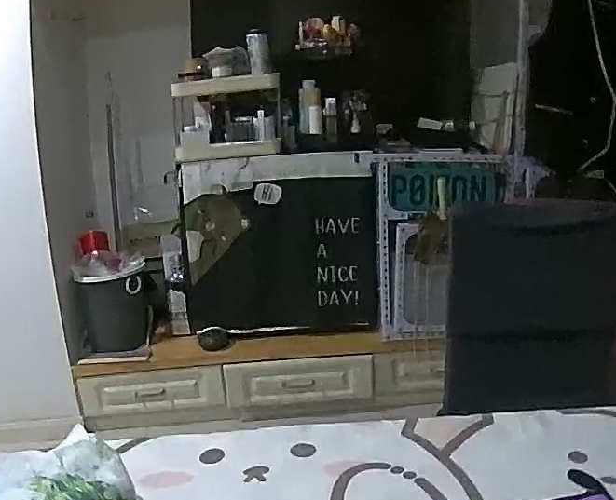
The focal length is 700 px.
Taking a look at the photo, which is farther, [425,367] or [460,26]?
[460,26]

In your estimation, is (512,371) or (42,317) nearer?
(512,371)

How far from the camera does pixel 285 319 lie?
2.310 meters

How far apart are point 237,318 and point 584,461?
1786mm

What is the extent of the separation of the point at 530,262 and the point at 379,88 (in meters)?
1.301

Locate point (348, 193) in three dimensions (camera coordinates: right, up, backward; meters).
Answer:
(0.122, 0.182, -2.210)

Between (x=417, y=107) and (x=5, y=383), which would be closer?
(x=5, y=383)

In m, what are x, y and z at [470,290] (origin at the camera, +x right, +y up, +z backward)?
(0.302, -0.071, -1.285)

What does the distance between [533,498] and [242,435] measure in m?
0.297

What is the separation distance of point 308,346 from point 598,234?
3.895 ft

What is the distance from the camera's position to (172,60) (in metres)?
2.464

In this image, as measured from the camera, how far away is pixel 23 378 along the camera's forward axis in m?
2.244

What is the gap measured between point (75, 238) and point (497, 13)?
159.1cm

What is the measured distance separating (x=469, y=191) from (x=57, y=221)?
1311 mm

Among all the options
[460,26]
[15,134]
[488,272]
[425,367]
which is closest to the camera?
[488,272]

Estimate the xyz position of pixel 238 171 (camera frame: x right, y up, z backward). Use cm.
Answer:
(-22.2, 25.5, -221.0)

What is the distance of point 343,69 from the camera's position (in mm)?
2235

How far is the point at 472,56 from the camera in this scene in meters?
2.450

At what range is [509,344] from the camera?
4.357ft

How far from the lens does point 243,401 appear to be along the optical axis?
2271 mm

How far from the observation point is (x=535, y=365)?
4.421ft

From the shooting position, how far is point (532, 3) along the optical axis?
196.8cm

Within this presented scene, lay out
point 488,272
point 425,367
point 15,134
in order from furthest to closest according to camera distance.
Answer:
point 425,367 → point 15,134 → point 488,272
